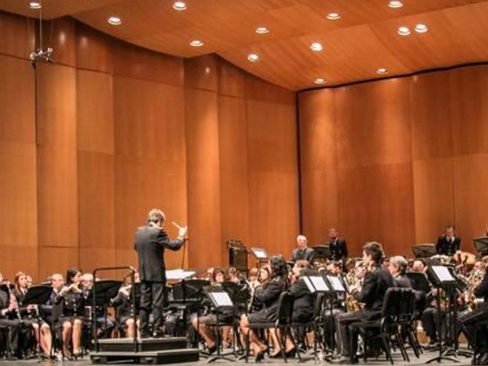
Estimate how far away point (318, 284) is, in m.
11.766
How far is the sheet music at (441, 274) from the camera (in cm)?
1087.5
